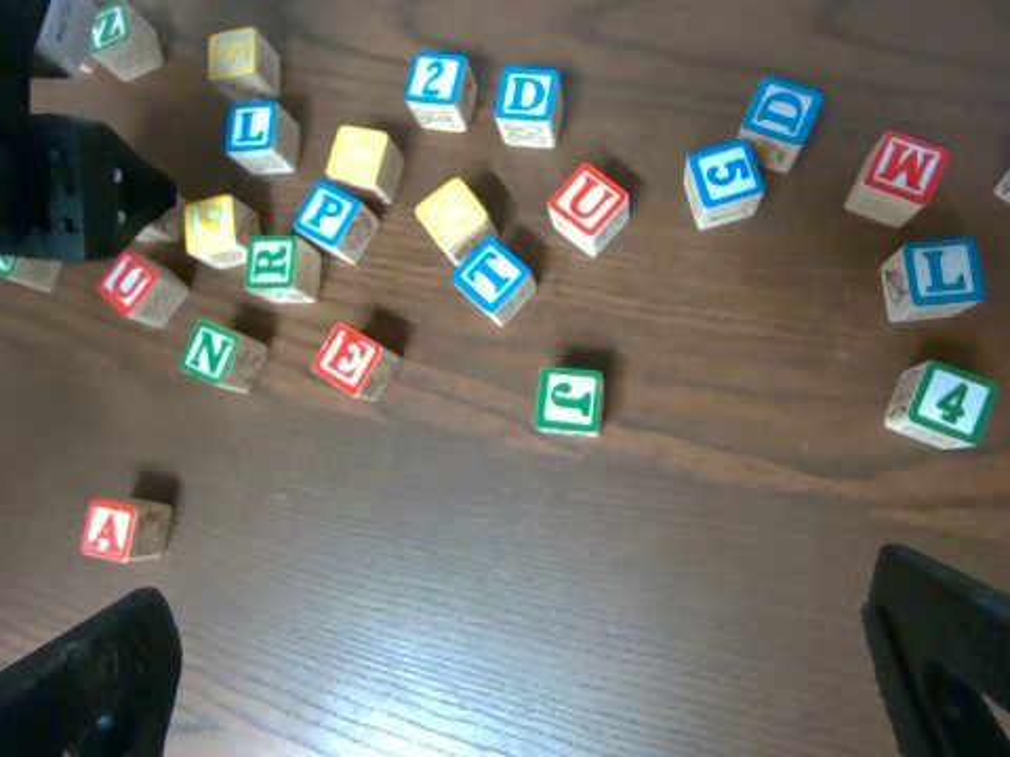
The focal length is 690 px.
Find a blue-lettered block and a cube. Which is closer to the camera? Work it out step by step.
Blue-lettered block: at (722, 177), depth: about 33.0 cm
Cube: at (941, 402), depth: about 29.7 cm
Compare the depths: 29.7 < 33.0
Closer: cube
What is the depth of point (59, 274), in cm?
43.2
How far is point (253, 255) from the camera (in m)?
0.373
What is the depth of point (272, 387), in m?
0.392
